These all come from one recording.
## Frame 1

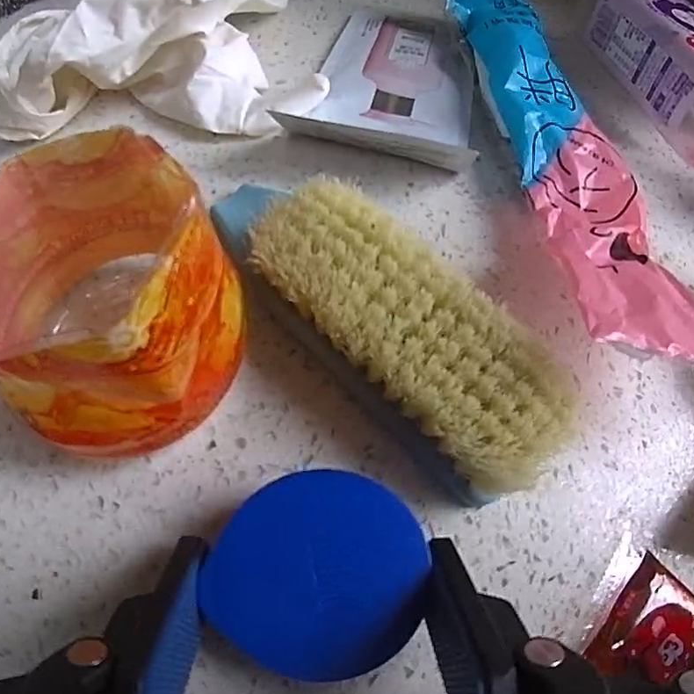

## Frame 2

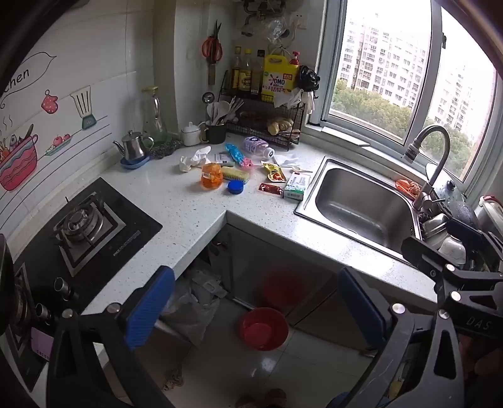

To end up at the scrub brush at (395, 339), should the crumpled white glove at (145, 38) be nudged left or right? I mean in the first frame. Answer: Right.
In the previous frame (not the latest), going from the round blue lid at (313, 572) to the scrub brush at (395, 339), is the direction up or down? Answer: Up.
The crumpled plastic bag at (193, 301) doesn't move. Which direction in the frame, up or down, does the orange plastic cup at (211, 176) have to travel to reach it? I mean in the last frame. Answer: Down.
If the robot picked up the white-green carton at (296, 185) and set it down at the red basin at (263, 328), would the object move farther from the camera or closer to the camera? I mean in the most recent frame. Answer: Farther.
